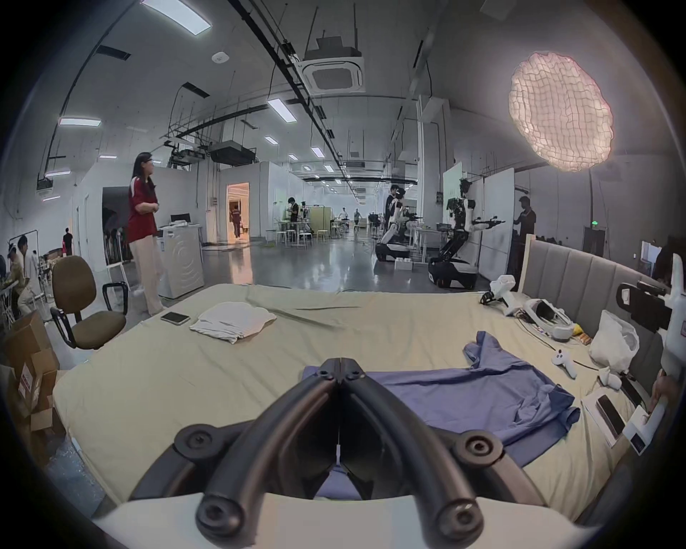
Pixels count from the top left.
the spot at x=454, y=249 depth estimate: 8 ft
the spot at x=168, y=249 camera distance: 5 ft
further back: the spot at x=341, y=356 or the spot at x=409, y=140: The spot at x=409, y=140
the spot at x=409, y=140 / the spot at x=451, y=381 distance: 24 ft
